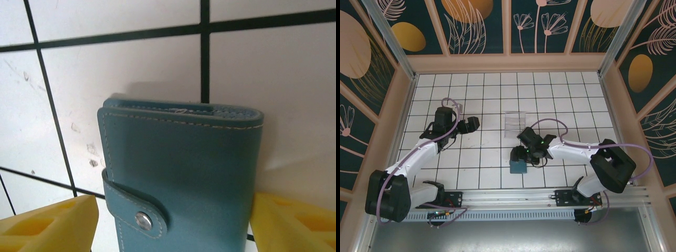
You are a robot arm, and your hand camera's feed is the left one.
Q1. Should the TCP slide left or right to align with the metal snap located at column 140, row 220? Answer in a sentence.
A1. Relative to my fingers, the metal snap located at column 140, row 220 is on my left.

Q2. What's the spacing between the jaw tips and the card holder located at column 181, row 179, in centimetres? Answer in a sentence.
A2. Right now, the card holder located at column 181, row 179 is 1.5 cm from the gripper tips.

